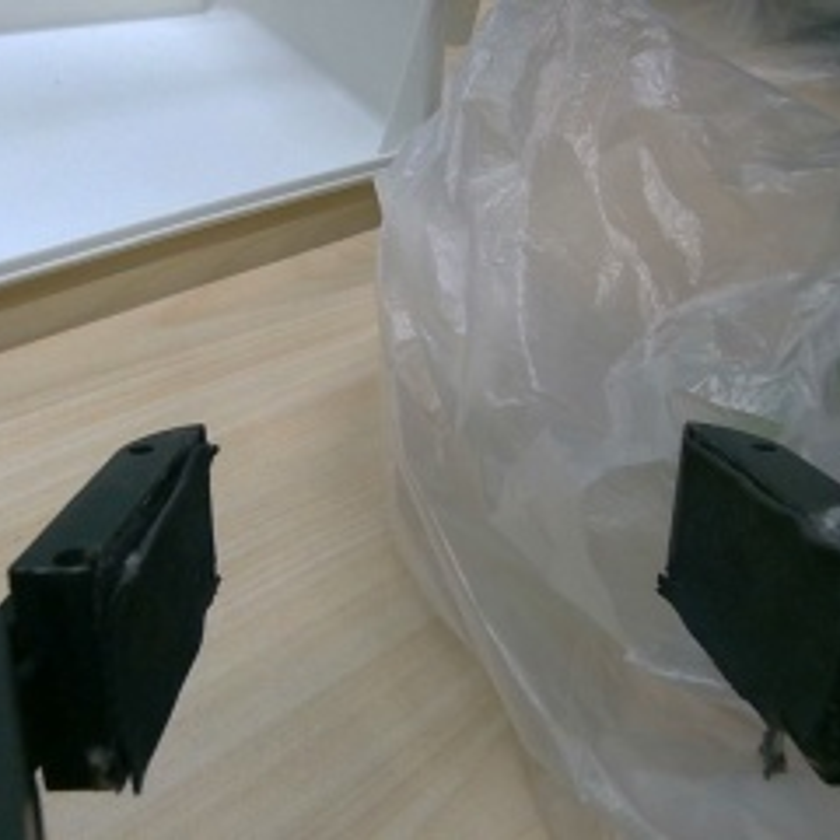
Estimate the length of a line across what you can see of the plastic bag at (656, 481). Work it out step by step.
True size: about 15.2 cm
Endpoints: (543, 773), (804, 105)
Apparent size = sqrt((804 - 543)^2 + (773 - 105)^2) = 717 px
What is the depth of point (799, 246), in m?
0.14
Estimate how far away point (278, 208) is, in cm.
30.9
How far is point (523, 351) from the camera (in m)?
0.15
